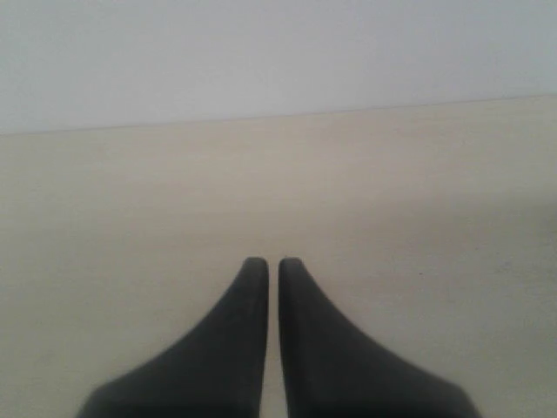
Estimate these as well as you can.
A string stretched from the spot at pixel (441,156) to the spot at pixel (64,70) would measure 55.2 cm.
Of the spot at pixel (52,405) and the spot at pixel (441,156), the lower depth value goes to the spot at pixel (52,405).
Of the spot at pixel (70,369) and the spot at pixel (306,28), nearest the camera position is the spot at pixel (70,369).
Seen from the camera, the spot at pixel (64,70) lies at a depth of 64.6 cm.
